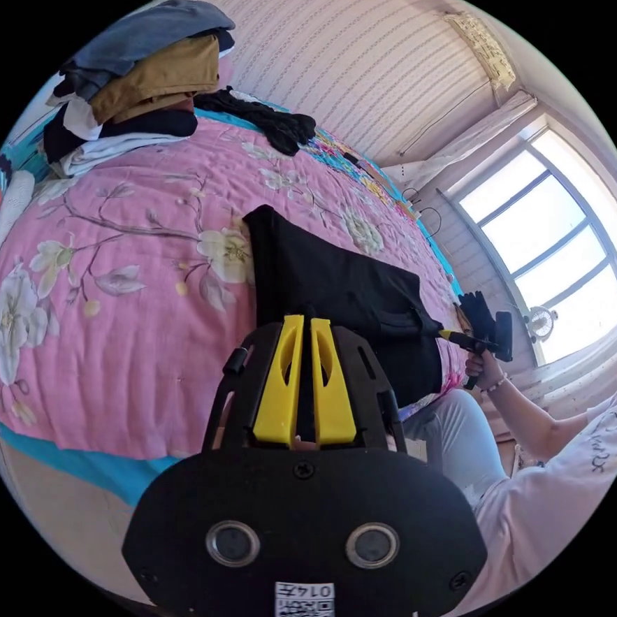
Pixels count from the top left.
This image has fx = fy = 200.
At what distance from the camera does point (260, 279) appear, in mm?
Around 237 millimeters.

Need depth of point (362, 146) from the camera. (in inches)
Around 61.4 inches.

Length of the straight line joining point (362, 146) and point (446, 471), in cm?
Around 240.9 centimeters.

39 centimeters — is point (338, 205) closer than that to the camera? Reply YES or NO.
NO.

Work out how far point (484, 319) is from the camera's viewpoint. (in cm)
Around 67.3 centimeters.

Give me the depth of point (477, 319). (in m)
Around 0.697 meters.

